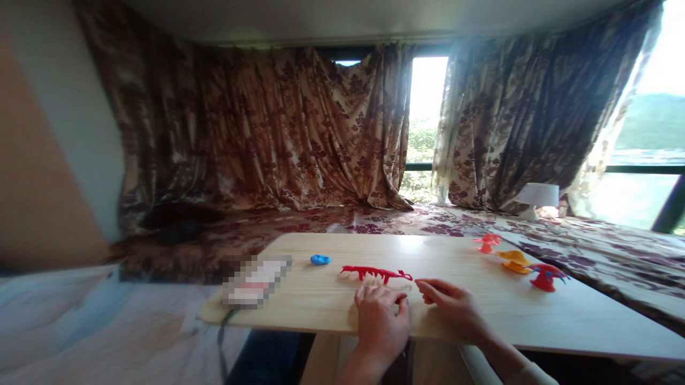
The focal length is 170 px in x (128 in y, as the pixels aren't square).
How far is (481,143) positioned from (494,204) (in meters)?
0.69

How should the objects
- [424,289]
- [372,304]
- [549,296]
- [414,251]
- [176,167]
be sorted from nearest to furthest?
[372,304] < [424,289] < [549,296] < [414,251] < [176,167]

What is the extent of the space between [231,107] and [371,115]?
45.78 inches

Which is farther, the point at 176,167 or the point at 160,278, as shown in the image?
the point at 176,167

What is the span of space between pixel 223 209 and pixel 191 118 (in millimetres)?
974

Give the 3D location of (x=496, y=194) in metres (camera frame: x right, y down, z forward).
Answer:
(1.348, 0.000, 1.534)

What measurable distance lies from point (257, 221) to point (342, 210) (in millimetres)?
651

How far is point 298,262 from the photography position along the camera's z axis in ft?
1.50

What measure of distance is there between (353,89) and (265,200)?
5.029ft

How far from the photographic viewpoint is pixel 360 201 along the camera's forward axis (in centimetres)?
166.3

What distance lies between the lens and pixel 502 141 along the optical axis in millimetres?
1423

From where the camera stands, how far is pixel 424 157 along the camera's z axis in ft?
25.00

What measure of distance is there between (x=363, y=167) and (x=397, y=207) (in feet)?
1.85

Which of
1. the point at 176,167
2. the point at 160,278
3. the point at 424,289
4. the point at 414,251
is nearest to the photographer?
the point at 424,289

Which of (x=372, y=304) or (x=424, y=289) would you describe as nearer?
(x=372, y=304)

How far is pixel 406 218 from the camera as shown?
4.164 ft

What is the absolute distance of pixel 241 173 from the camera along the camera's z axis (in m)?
1.56

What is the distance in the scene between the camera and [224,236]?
951mm

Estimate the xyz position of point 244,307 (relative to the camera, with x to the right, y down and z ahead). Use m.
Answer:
(-0.199, 0.294, 0.333)

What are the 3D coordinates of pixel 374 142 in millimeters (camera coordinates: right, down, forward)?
(239, -586, 1441)

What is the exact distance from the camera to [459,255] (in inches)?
19.69

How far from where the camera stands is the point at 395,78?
1341mm
